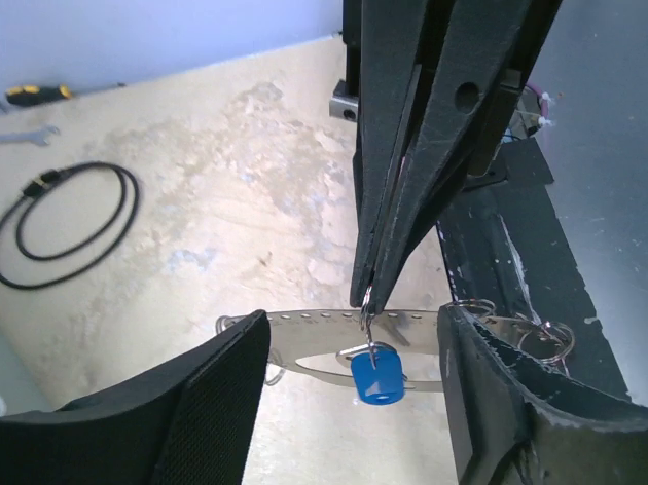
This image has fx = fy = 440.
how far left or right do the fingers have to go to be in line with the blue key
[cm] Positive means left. -0.6
